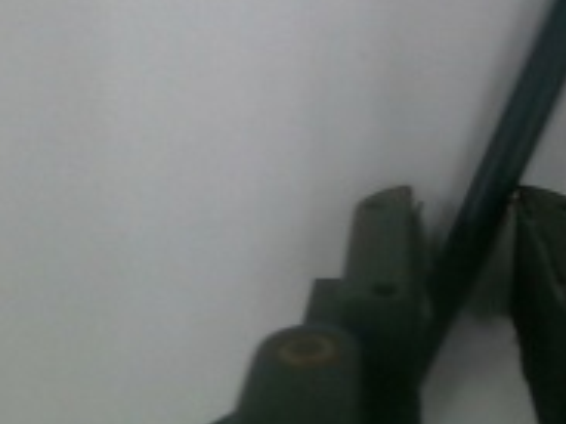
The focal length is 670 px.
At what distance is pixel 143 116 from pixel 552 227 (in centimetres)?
6.6

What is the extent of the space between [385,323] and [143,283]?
5.6 centimetres

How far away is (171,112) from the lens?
11.2cm

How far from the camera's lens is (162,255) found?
115mm

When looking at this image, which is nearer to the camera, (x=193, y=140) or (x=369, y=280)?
(x=369, y=280)

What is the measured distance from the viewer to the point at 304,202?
4.33 inches

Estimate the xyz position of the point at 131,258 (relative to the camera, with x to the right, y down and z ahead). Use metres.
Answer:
(-0.024, 0.007, 0.115)

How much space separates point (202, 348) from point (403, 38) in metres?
0.06

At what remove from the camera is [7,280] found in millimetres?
119

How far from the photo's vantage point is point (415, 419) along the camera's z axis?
7.2cm

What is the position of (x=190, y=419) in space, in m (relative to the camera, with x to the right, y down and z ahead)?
(-0.015, 0.035, 0.117)

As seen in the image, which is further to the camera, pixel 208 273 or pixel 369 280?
pixel 208 273

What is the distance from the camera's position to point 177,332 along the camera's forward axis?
0.12 m

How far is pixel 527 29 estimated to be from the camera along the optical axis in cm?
10.1

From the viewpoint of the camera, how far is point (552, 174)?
0.10 metres

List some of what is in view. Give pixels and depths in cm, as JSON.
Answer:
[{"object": "pencil", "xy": [558, 32], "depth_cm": 9.8}]

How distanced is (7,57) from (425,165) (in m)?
0.07
